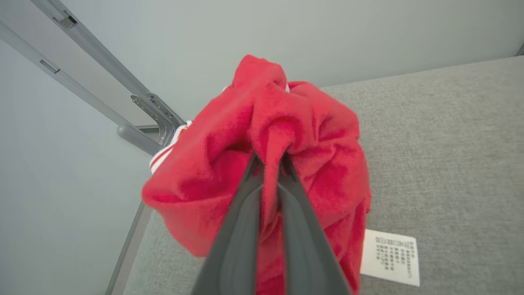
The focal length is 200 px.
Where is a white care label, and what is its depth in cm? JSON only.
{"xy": [390, 256], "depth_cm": 11.5}
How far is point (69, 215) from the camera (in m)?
0.41
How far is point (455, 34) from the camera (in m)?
0.37
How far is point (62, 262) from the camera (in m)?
0.39
